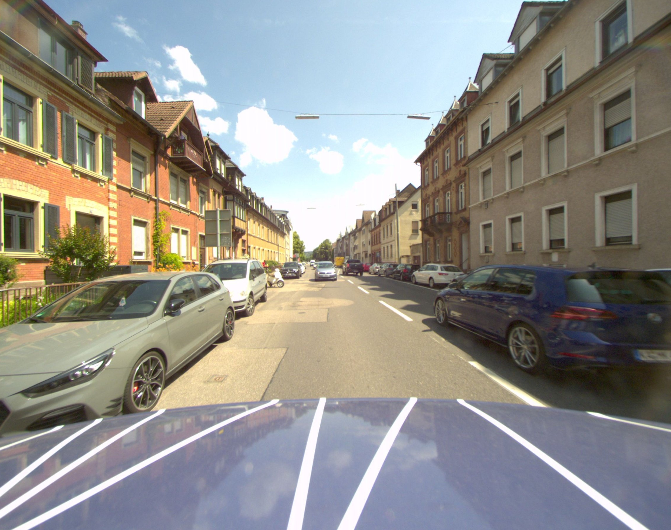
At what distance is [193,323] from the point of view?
3.85 m

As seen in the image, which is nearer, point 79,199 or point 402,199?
point 79,199

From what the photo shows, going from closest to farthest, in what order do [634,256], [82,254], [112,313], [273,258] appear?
[112,313] → [82,254] → [634,256] → [273,258]

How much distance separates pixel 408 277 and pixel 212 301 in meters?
18.0

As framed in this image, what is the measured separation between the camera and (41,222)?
8039 mm

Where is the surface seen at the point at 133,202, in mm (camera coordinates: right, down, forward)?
(-9496, -2916, 12070)

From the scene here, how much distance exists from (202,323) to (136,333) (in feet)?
4.63

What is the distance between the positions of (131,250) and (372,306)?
11.1 metres

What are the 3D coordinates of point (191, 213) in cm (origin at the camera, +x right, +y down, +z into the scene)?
(-944, -336, 1698)

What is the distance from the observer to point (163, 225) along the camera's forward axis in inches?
550

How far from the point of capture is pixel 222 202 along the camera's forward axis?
74.8 feet

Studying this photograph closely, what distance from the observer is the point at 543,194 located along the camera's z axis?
499 inches

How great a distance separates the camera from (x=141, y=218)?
41.4 feet

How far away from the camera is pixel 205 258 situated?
776 inches

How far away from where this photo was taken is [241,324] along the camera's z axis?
7343 mm

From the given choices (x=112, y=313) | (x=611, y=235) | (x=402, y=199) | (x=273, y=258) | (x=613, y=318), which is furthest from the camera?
(x=273, y=258)

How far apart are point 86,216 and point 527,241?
1921 cm

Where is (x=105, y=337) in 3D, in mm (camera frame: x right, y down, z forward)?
(-2522, 792, 2820)

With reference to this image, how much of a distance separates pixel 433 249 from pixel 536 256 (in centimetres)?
1208

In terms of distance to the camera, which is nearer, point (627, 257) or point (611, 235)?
point (627, 257)

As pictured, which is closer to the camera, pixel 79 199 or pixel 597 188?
pixel 79 199

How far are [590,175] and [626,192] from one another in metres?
1.53

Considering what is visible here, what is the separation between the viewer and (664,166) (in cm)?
835
